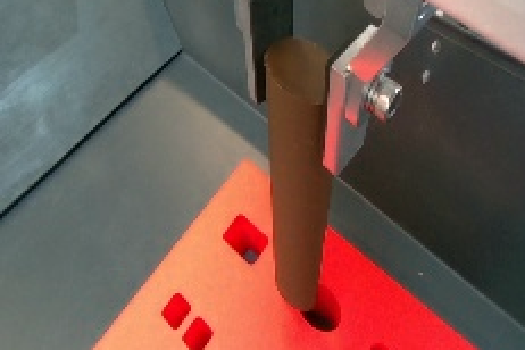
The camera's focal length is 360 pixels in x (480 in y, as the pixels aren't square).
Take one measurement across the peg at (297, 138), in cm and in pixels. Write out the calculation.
True size ≈ 15.3 cm
Edges: (296, 39), (301, 310)
Size in the image = √((301 − 296)² + (310 − 39)²) = 271 px
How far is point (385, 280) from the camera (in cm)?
27.7
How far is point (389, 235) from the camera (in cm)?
34.9
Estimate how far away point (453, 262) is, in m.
0.325
